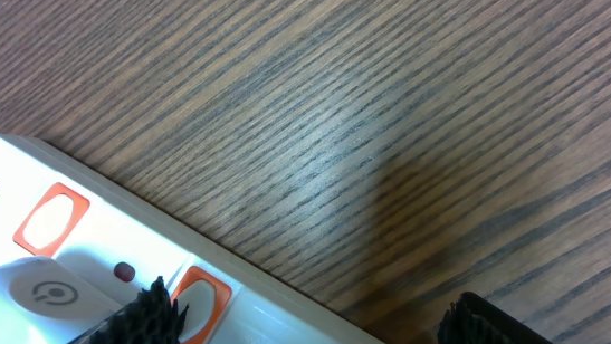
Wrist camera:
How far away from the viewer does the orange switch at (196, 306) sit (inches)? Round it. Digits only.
4
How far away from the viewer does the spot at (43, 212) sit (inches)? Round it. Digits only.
5
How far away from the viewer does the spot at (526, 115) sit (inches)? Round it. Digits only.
4
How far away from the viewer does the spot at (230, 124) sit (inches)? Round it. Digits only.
5
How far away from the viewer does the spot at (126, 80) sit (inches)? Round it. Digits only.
5
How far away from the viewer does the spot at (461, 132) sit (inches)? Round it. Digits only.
4
